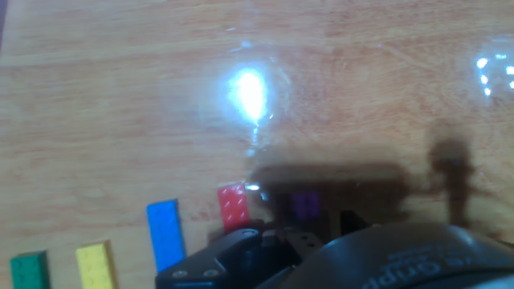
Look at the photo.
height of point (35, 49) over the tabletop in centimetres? 0.0
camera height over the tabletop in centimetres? 22.5
